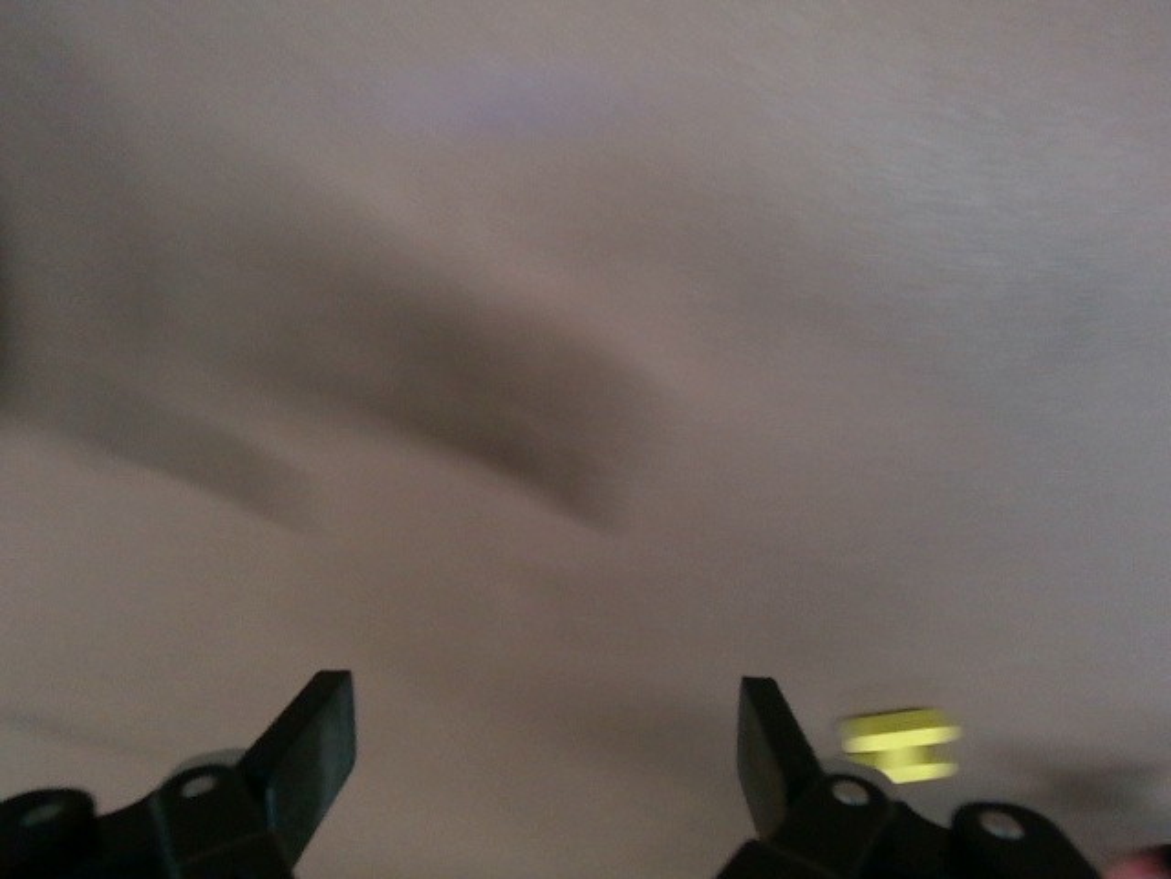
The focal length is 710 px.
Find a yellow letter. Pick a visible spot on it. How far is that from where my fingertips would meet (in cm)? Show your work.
Where the fingertips would meet: pixel (546, 715), depth ≈ 16.4 cm
Yellow letter: pixel (901, 742), depth ≈ 24.8 cm
Ahead = object depth − fingertip depth = 24.8 − 16.4 = 8.4 cm
Right of the fingertips ≈ 11.9 cm
Down from the fingertips ≈ 4.2 cm
Straight-line distance = √(ahead² + right² + down²) = √(8.4² + 11.9² + 4.2²) = 15.2 cm
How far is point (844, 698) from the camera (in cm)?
24.3
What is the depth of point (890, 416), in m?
0.187
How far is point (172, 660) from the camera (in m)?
0.227
